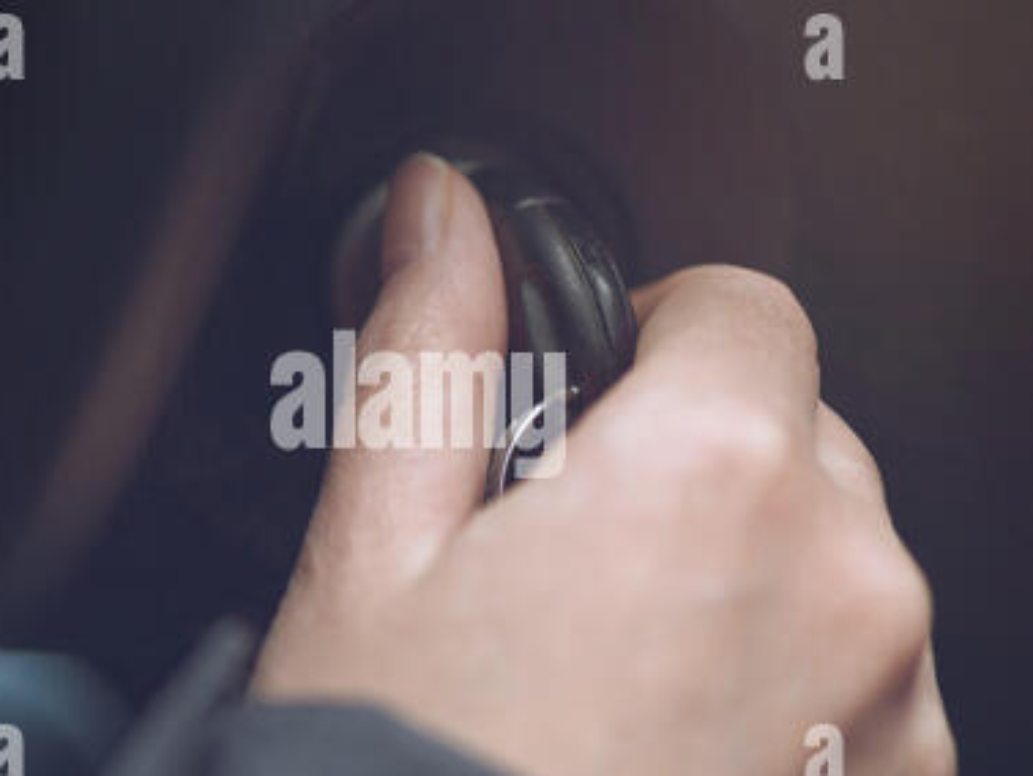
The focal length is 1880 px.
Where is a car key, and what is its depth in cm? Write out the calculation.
Pixel: (553, 301)
Edge pixels: (531, 173), (567, 424)
Size in the image = √((567 - 531)² + (424 - 173)²) = 254 px
True size ≈ 4.3 cm
Depth = focal length · true size / size in the image = 1880 · 4.3 / 254 = 31.8 cm
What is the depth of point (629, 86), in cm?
33.7
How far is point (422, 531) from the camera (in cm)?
28.6
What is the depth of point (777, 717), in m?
0.279
